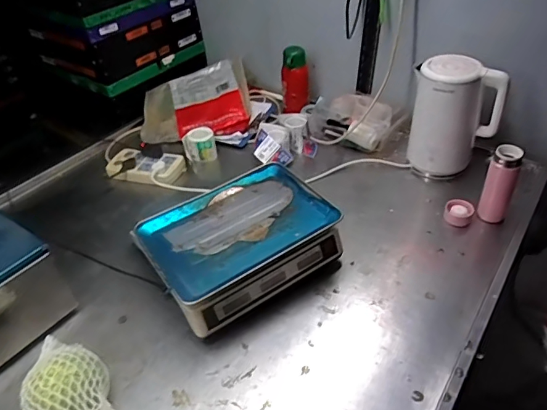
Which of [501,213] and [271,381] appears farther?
[501,213]

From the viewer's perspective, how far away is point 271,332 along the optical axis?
77.9 centimetres

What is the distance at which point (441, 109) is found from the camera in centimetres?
92.5

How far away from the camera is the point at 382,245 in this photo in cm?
90.8

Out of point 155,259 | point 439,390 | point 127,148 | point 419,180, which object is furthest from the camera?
point 127,148

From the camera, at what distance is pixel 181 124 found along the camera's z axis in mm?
1312

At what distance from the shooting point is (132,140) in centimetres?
121.2

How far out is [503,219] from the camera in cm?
91.2

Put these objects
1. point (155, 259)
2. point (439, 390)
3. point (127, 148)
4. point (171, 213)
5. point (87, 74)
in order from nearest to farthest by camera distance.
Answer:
point (439, 390) < point (155, 259) < point (171, 213) < point (127, 148) < point (87, 74)

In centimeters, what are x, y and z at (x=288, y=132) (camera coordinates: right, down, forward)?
(3.9, -18.9, 117.0)

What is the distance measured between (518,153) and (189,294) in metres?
0.646

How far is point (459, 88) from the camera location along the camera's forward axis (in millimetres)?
884

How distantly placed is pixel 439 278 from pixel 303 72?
0.677 meters

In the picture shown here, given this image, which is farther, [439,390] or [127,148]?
[127,148]

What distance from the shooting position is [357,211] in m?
0.989

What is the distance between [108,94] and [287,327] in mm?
933

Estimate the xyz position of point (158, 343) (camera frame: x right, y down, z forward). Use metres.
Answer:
(-0.197, 0.238, 0.779)

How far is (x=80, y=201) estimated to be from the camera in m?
1.114

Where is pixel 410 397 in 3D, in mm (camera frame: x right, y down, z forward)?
(205, 289, 659)

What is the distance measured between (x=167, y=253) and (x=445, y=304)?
0.502m

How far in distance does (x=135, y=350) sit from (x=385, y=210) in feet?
1.900

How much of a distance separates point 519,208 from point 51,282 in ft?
3.073
